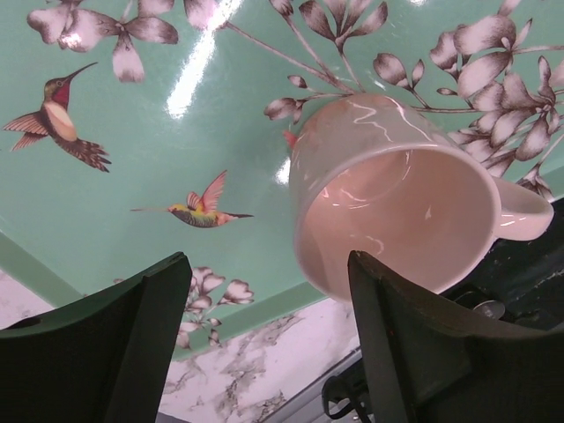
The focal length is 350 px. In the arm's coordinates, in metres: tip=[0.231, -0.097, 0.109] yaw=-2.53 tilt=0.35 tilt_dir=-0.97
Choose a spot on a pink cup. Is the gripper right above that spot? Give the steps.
Pink cup: at (382, 185)
Where the gripper would land: (272, 174)
Offset right in the image ≈ 0.072 m
Offset up in the image ≈ -0.005 m
Image right, in the arm's axes = (cos(yaw), sin(yaw)) = (cos(-2.53), sin(-2.53)) = (-0.819, -0.574)
Image up, in the arm's axes = (-sin(yaw), cos(yaw)) = (0.574, -0.819)
Move = offset right × image right + offset up × image up = 0.072 × (-0.819, -0.574) + (-0.005) × (0.574, -0.819) = (-0.062, -0.037) m
Target = tip + move = (0.231, -0.097) + (-0.062, -0.037) = (0.169, -0.134) m
Distance to move = √((-0.062)² + (-0.037)²) = 0.072 m
Lined up (within 0.02 m)? 0.072 ≥ 0.02, so no
